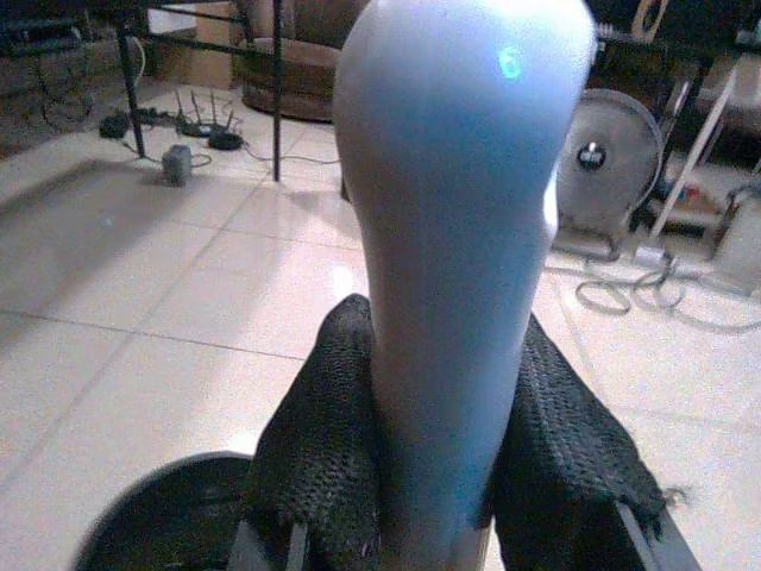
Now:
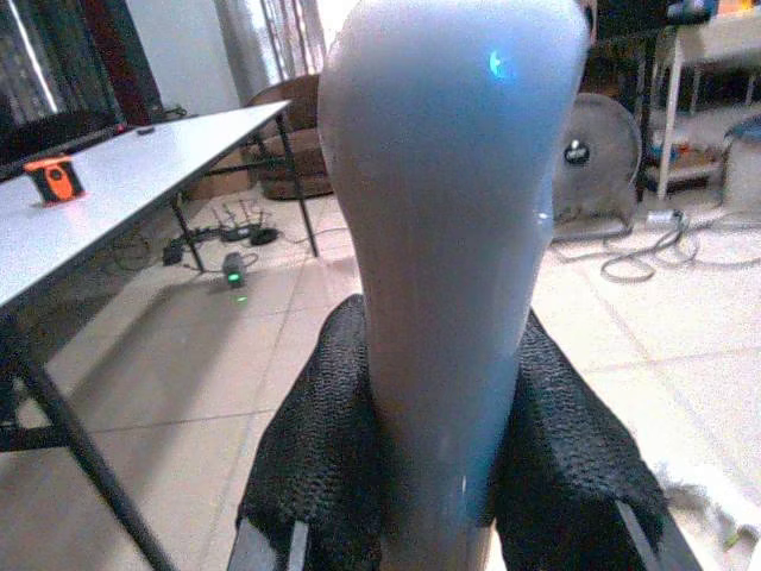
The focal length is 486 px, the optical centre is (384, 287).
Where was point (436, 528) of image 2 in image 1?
on the gripper
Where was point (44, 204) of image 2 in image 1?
out of view
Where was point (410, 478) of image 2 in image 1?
on the gripper
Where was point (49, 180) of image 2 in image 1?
out of view
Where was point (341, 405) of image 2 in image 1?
on the gripper
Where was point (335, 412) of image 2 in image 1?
on the gripper
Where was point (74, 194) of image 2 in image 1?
out of view
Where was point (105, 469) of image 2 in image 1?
out of view
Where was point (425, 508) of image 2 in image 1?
on the gripper
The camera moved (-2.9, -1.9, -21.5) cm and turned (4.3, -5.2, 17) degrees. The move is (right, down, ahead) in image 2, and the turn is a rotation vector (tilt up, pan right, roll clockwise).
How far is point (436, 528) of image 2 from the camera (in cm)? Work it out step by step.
Same point in image 1: it moves with the camera, so can't triangulate
Depth by eye ~ 6.9 cm
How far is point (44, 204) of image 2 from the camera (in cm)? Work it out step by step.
Same point in image 1: out of view, so can't triangulate
Depth by eye ~ 97.4 cm
